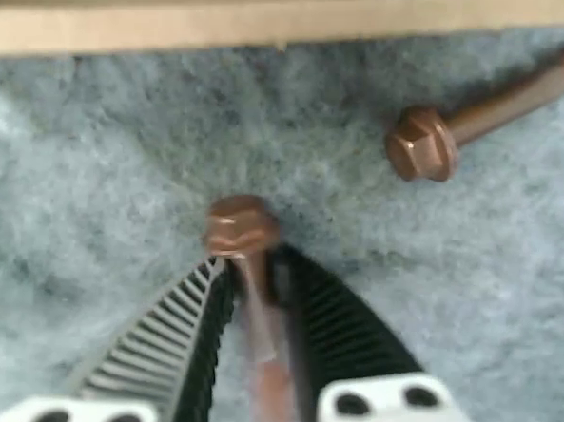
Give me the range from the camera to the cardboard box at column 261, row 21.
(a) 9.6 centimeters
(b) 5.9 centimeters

(b)

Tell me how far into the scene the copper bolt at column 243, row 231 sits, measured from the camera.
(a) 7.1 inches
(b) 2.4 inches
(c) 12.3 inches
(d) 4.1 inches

(d)

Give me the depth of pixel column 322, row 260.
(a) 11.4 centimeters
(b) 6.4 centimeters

(a)

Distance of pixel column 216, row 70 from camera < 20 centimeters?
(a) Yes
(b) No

(a)

